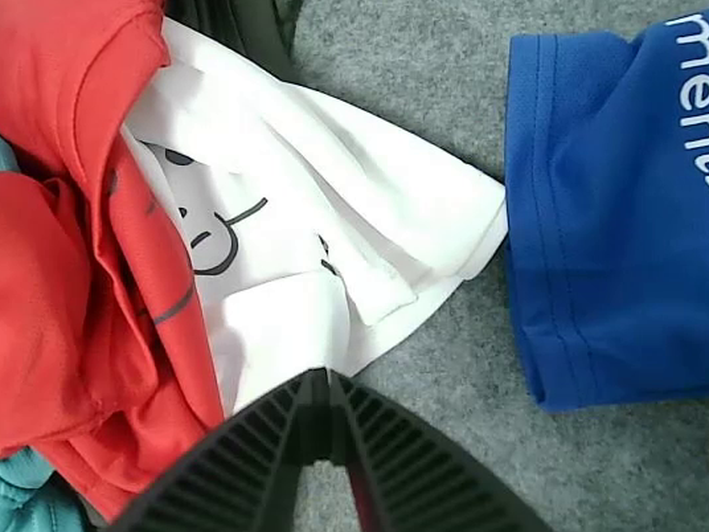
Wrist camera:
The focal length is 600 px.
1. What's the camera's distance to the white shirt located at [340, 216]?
22.2 centimetres
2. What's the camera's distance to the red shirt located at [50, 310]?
17.6 centimetres
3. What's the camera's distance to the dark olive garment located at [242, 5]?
26.5 centimetres
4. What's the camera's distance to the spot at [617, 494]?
21.2 centimetres
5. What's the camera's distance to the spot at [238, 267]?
23.1 centimetres
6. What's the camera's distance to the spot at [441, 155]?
23.0 centimetres
